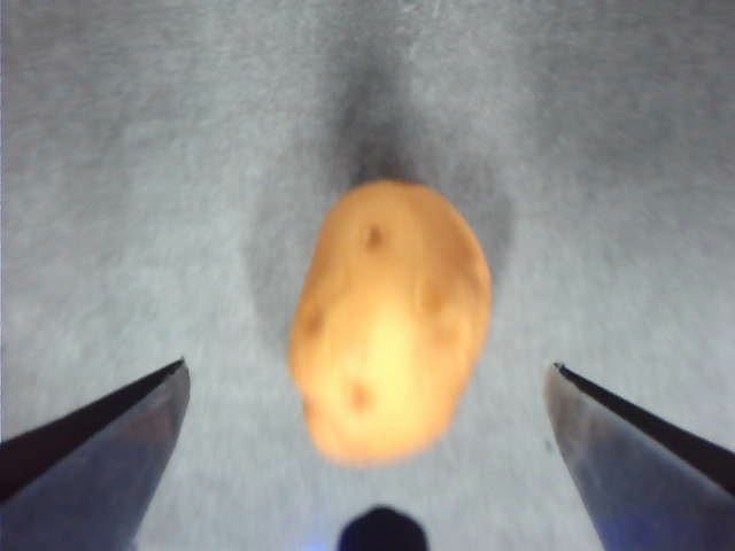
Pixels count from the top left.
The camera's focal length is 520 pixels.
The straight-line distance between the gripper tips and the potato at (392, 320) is 2.7 centimetres.
